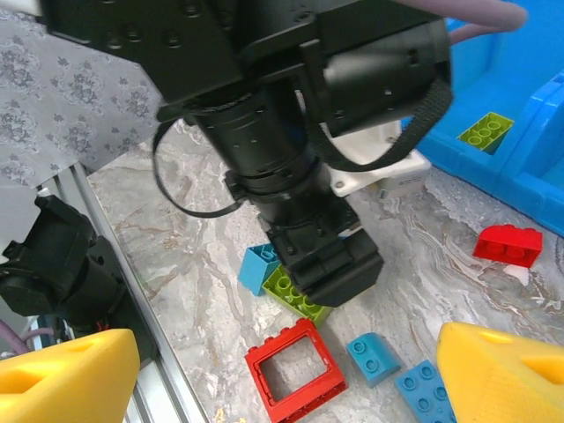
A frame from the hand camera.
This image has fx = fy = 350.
Does the point at [144, 336] lie farther from the camera than the point at [252, 65]?
Answer:
Yes.
Is the point at [379, 376] nearer the camera than the point at [94, 170] is?
Answer:
Yes.
If you measured straight from the point at [144, 336] to the point at [379, 376] with a ruler, what would you get in cm? A rough figure will do. Digits only.
Answer:
23
In terms of depth, which comes first from the camera: the point at [281, 75] or the point at [97, 74]?
Answer:
point at [281, 75]
Depth to the point at [278, 14], please. In cm, please. A rough figure will do. Digits only.
Answer:
14
